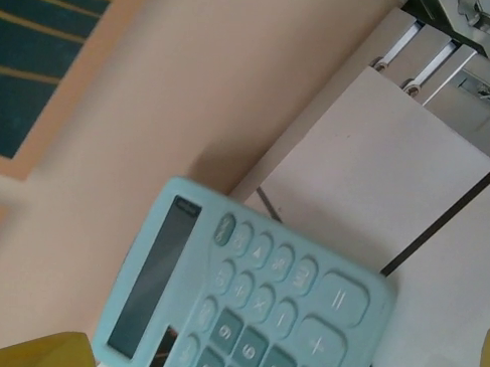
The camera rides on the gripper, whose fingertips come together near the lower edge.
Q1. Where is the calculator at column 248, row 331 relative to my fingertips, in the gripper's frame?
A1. 1.6 cm to the left; 6.6 cm down; 7.4 cm forward

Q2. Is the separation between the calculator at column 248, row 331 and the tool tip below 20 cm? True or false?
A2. true

